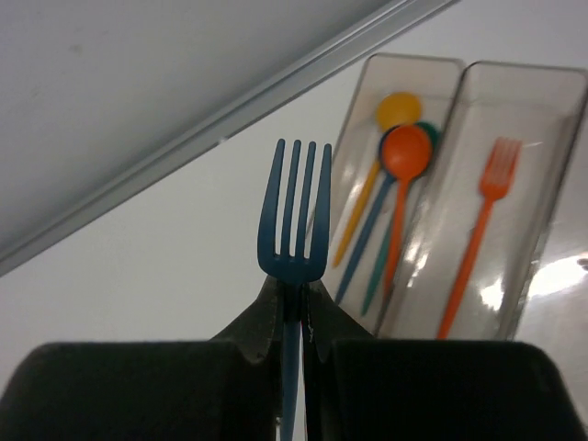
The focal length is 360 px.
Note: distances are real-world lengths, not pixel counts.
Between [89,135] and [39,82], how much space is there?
8.6 cm

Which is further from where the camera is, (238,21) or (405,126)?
(238,21)

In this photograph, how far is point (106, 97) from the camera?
0.388 m

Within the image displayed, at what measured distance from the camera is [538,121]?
29.2 centimetres

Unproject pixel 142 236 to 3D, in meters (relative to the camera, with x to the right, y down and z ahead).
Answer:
(-0.195, 0.017, 0.450)

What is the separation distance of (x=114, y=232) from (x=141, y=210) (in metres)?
0.051

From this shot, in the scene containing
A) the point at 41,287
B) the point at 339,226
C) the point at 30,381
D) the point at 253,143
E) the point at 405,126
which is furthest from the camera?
the point at 41,287

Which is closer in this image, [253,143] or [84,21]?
[84,21]

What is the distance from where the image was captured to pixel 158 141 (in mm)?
470

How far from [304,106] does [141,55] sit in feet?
0.562

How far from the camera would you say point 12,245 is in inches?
22.63

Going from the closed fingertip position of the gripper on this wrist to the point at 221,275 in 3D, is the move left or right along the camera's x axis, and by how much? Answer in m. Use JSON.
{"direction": "left", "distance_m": 0.081}

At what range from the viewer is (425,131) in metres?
0.306

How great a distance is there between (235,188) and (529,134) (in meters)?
0.285

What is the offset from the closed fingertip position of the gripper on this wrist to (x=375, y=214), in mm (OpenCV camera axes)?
(70, -31, 173)

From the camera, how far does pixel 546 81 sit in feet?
0.961

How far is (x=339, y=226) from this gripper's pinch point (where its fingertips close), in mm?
198

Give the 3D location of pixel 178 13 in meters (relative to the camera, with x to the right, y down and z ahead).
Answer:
(-0.110, -0.193, 0.329)

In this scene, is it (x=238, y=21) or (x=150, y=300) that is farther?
(x=150, y=300)

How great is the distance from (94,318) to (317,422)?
483 millimetres

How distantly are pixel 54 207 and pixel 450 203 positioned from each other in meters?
0.540

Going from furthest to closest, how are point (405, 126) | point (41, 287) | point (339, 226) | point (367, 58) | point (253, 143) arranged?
point (41, 287) → point (253, 143) → point (367, 58) → point (339, 226) → point (405, 126)

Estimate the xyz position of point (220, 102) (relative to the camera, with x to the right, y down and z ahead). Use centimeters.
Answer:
(-9.6, -14.8, 44.1)

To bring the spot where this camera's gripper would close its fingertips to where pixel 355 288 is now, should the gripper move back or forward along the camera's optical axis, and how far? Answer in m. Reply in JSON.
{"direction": "forward", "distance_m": 0.176}

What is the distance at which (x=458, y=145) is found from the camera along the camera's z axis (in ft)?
1.030

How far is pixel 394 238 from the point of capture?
30.6 cm

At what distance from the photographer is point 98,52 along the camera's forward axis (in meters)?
0.340
